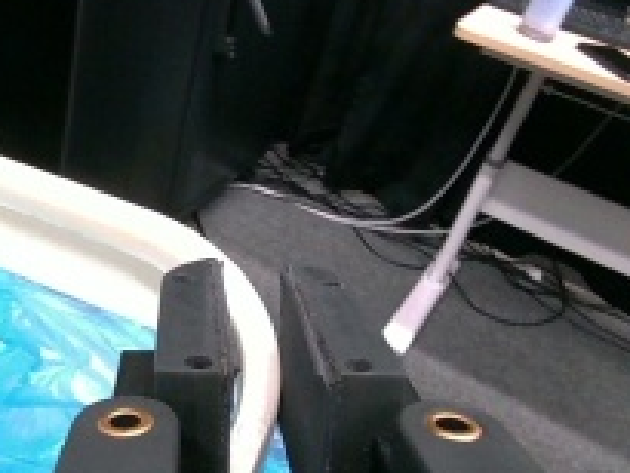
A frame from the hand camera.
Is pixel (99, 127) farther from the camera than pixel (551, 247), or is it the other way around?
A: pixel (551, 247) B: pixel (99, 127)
A
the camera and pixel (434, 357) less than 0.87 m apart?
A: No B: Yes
A
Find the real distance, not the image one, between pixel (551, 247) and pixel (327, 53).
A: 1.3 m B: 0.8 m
B
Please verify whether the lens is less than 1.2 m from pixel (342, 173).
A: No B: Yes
A
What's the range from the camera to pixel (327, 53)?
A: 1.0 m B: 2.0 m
B
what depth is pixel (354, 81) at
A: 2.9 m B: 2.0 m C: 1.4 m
B
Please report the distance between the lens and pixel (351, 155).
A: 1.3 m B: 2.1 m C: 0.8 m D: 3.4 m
B
